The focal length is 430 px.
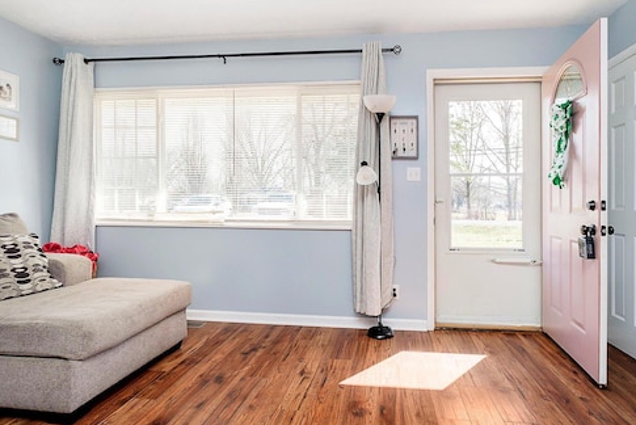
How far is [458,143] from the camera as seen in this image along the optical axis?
367 cm

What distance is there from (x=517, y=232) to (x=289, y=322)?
80.3 inches

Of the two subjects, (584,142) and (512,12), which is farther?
(512,12)

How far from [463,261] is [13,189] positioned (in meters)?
3.71

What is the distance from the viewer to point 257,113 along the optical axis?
3.72 meters

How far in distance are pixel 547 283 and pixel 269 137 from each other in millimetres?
2504

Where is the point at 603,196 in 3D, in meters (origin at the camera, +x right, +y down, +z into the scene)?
(1.58, -0.09, 2.46)

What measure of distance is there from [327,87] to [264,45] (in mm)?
667

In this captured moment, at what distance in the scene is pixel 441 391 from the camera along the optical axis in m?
2.46

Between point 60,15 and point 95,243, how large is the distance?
190 cm

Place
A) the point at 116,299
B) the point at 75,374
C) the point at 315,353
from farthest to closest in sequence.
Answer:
the point at 315,353, the point at 116,299, the point at 75,374

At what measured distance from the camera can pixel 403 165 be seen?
358cm

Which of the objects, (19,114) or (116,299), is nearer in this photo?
(116,299)

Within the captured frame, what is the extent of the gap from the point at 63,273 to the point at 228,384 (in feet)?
4.59

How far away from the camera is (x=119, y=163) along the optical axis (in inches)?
152

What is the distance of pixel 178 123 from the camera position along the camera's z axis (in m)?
3.80

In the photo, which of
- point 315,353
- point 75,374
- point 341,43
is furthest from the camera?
point 341,43

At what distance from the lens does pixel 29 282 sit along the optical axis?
103 inches

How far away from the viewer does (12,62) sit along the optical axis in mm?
3306

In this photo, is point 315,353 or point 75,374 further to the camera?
point 315,353

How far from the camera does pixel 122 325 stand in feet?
7.53

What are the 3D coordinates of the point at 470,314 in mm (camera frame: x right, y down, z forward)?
(1272, 848, 3723)

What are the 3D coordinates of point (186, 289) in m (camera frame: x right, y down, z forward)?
(-0.94, 0.54, 3.07)
